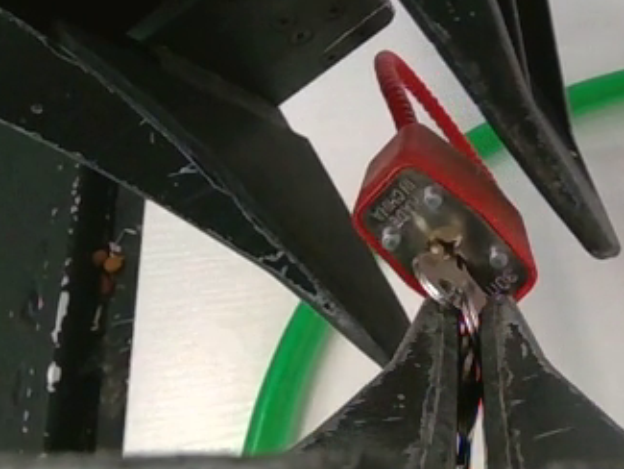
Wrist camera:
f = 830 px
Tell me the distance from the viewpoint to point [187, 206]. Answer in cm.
I'd estimate 16.7 cm.
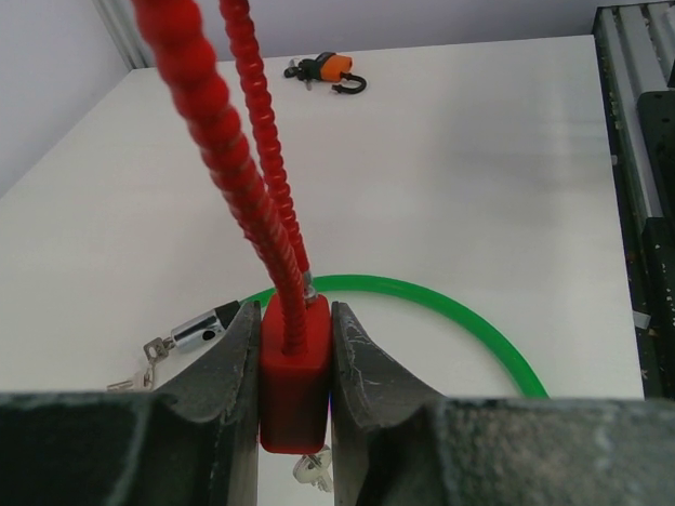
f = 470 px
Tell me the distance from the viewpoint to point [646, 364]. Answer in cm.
I'd estimate 31.2 cm.
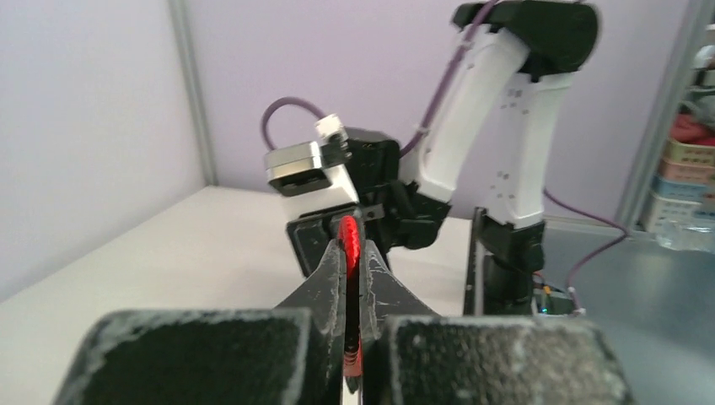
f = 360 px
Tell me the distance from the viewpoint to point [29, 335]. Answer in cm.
I'd estimate 49.7 cm.
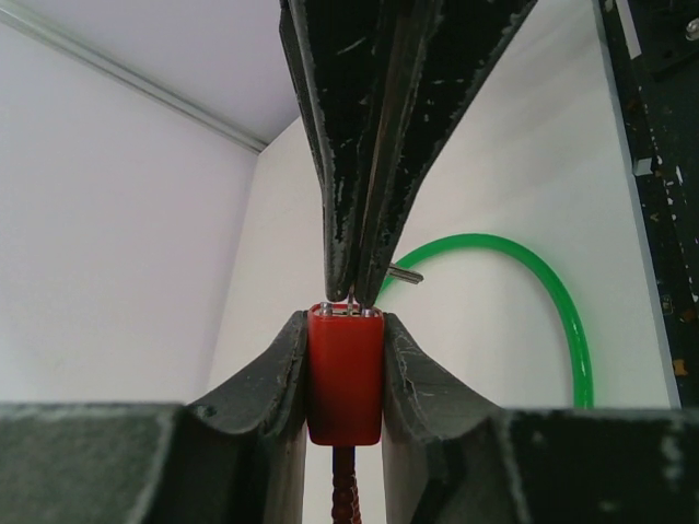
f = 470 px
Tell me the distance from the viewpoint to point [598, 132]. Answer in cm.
I'd estimate 36.3 cm.
